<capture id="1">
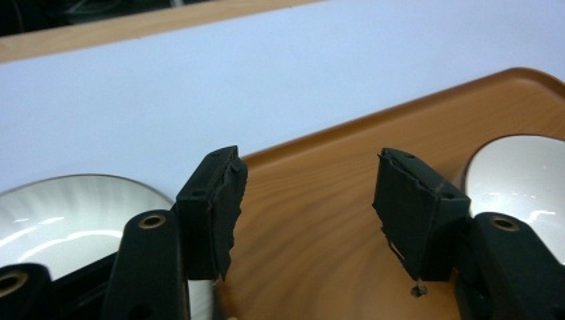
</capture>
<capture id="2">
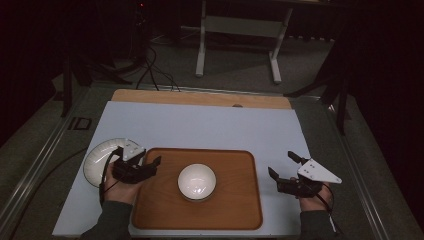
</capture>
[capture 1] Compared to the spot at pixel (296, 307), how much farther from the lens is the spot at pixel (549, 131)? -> About 0.098 m
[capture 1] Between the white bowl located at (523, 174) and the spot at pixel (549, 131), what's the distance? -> About 0.153 m
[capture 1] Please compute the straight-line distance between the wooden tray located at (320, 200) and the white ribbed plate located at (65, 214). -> About 0.176 m
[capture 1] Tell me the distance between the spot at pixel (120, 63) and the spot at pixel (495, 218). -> About 0.356 m
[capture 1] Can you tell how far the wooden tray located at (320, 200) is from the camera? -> About 0.219 m
